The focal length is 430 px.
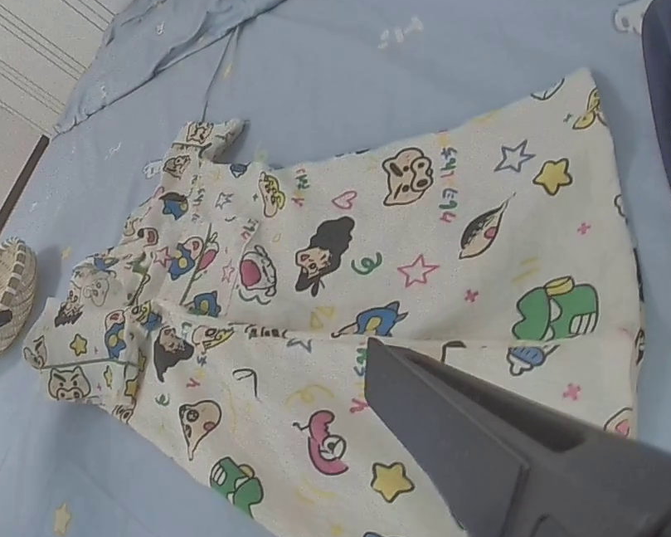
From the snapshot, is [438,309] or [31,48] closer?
[438,309]

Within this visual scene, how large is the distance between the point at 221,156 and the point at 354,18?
0.234m

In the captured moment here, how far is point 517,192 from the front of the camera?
0.290 m

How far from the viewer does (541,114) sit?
0.292 metres

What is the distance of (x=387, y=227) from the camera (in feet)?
1.105

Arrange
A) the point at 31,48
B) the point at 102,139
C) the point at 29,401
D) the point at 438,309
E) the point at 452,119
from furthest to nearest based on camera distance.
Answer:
the point at 31,48
the point at 102,139
the point at 29,401
the point at 452,119
the point at 438,309

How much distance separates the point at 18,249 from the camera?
2.020 feet

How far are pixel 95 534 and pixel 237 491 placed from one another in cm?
17.9

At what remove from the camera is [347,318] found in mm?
327

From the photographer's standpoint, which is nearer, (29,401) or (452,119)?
(452,119)

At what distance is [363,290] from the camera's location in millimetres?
327

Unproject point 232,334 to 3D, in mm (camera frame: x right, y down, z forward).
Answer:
(-75, 52, 332)

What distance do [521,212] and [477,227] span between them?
3.6 cm

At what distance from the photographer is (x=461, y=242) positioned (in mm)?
302

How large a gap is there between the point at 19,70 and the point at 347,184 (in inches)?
81.86

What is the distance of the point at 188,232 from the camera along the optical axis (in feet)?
1.528

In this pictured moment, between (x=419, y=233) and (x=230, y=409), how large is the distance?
189 millimetres

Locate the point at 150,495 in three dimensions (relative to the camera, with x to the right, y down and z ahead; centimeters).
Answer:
(-13.8, 20.2, 34.1)

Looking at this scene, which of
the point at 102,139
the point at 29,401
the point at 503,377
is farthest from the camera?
the point at 102,139

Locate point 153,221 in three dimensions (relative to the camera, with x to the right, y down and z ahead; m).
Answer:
(-0.220, -0.052, 0.498)

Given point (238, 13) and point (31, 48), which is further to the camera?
point (31, 48)

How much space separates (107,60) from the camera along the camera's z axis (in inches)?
37.37

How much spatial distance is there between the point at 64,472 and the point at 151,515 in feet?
0.524
